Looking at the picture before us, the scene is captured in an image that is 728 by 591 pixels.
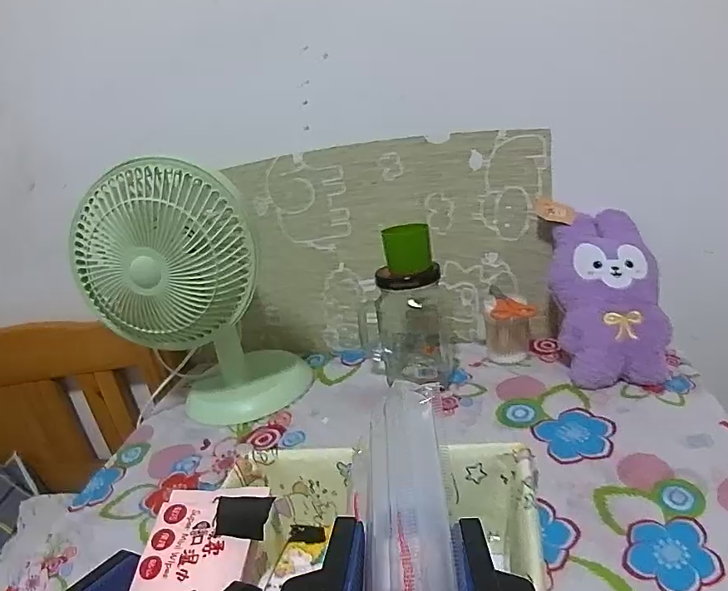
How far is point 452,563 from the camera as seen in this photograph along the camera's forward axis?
0.301 ft

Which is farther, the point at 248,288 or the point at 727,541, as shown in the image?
the point at 248,288

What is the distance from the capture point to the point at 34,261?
0.775 meters

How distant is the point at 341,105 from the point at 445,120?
0.131 metres

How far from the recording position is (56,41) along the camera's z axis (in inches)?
25.34

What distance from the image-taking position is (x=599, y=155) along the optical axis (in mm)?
587

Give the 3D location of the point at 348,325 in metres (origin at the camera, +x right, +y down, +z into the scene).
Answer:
(-0.022, 0.043, 0.724)

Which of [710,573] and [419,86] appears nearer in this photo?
[710,573]

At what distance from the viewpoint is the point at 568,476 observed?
15.56 inches

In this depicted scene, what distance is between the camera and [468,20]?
56.5 cm

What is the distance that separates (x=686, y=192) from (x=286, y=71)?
0.539 metres

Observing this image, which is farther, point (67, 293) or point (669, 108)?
point (67, 293)

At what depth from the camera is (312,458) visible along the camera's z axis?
1.069 feet

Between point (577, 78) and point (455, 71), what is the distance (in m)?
0.152

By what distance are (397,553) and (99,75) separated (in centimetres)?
80.2

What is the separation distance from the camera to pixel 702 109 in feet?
1.751

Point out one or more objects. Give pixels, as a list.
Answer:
- clear bag (410, 584)

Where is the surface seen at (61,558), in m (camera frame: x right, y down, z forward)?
(-0.302, 0.232, 0.383)
